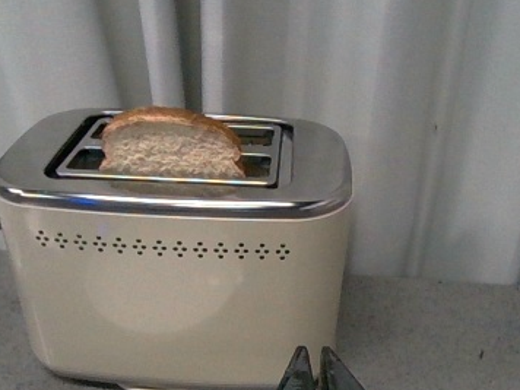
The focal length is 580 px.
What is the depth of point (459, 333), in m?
0.528
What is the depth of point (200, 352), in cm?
42.5
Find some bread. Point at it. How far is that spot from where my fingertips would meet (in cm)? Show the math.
Where the fingertips would meet: at (296, 362), depth ≈ 10.0 cm
Bread: at (154, 140), depth ≈ 37.9 cm
Ahead = object depth − fingertip depth = 37.9 − 10.0 = 27.9 cm
Right of the fingertips ≈ -7.1 cm
Down from the fingertips ≈ -8.2 cm
Distance = √(ahead² + right² + down²) = √(27.9² + (-7.1)² + (-8.2)²) = 29.9 cm
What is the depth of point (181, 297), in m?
0.398
